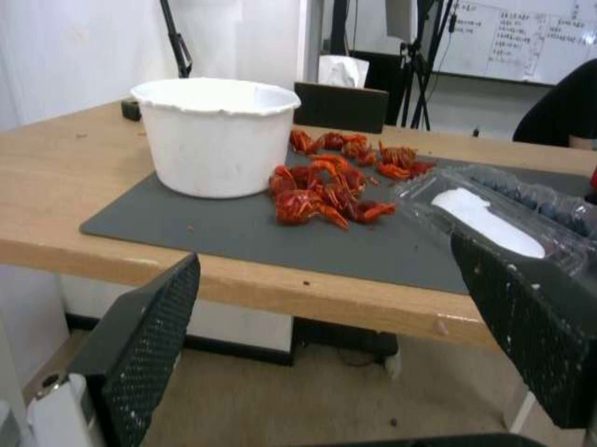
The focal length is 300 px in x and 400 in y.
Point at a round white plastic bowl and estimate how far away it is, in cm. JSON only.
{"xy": [218, 132], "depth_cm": 36.9}
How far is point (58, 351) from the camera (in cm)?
122.2
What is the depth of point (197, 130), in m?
0.367
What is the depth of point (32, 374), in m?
1.112
